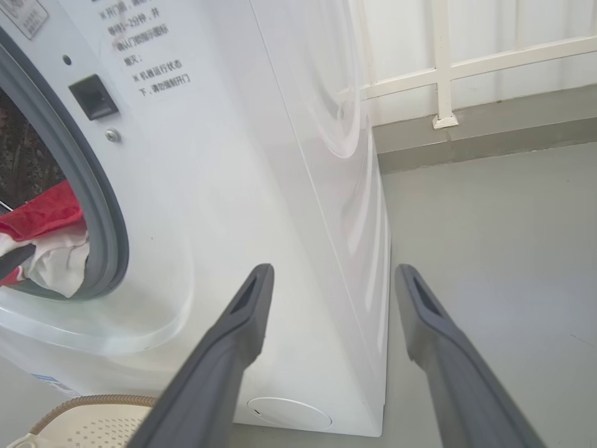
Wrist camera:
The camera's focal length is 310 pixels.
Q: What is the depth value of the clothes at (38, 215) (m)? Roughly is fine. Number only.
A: 0.29
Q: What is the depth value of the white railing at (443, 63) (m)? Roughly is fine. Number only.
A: 0.74
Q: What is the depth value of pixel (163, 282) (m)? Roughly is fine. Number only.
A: 0.27
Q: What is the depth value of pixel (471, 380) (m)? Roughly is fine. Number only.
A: 0.06
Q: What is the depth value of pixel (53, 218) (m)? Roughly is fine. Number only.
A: 0.29
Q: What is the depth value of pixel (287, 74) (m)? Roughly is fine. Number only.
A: 0.18
